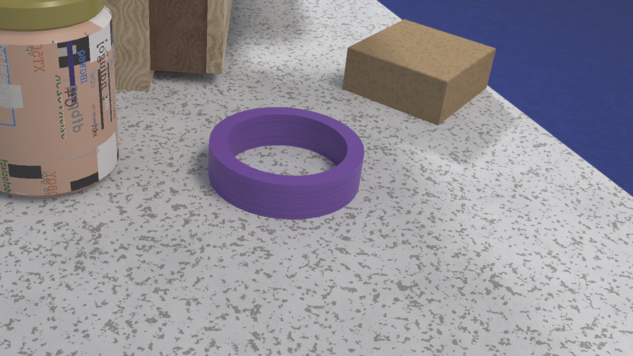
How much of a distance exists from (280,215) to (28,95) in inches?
6.00

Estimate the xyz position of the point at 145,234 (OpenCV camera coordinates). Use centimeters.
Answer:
(-9.4, 3.1, 40.8)

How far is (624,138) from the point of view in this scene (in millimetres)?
2351

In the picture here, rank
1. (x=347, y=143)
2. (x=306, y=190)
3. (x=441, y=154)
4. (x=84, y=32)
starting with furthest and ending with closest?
(x=441, y=154)
(x=347, y=143)
(x=306, y=190)
(x=84, y=32)

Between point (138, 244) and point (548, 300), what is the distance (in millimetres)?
223

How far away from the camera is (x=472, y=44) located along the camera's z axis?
602mm

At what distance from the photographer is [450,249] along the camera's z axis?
424 millimetres

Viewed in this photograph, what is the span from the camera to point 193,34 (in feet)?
1.801

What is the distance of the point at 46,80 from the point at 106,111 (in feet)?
0.152

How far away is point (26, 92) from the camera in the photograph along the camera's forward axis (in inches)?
15.13

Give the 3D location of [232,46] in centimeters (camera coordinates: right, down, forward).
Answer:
(-7.3, -11.5, 64.2)

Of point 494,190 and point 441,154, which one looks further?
point 441,154

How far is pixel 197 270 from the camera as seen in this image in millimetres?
387

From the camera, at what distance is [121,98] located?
21.27 inches

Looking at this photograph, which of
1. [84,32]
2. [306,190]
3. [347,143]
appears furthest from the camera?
[347,143]

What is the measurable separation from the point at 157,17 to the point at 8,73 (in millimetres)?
180

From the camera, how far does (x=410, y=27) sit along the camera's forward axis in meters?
0.621

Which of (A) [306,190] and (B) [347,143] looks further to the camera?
(B) [347,143]

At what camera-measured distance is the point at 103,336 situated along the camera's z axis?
0.341 m

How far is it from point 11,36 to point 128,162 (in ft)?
0.395

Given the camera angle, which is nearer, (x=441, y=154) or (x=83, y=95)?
(x=83, y=95)

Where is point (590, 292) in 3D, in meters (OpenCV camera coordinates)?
(0.151, 0.063, 0.404)
